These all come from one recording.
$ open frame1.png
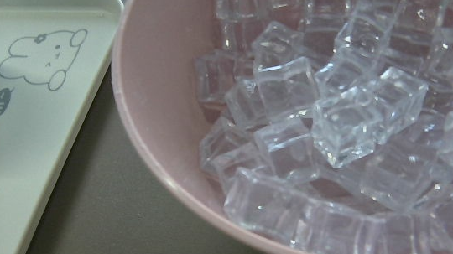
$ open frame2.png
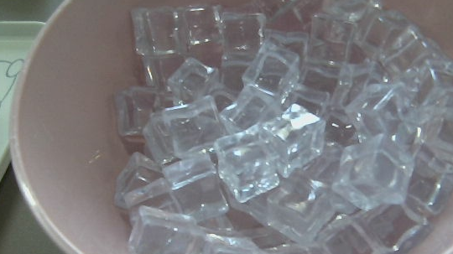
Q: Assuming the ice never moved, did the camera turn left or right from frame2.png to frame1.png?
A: Left.
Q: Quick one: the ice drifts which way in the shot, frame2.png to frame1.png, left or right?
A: Right.
